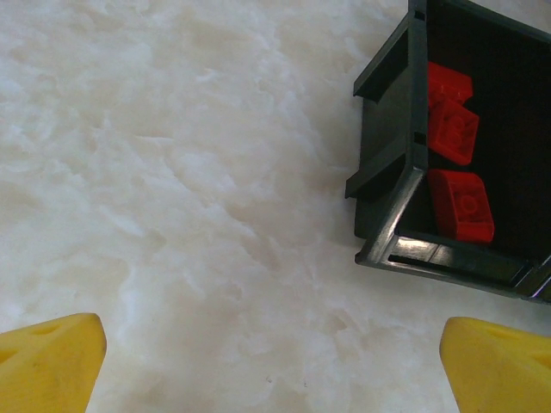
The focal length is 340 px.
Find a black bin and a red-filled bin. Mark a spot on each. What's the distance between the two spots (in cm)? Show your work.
Black bin: at (458, 34), depth ≈ 23.5 cm
Red-filled bin: at (460, 198), depth ≈ 23.9 cm
Difference across the image ≈ 11.5 cm
Depth difference = 23.9 − 23.5 = 0.4 cm
Straight-line distance = √(difference across the image² + depth difference²) = √(11.5² + 0.4²) = 11.5 cm
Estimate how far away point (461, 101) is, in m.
0.261
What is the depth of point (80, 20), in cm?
23.4
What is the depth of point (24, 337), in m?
0.075
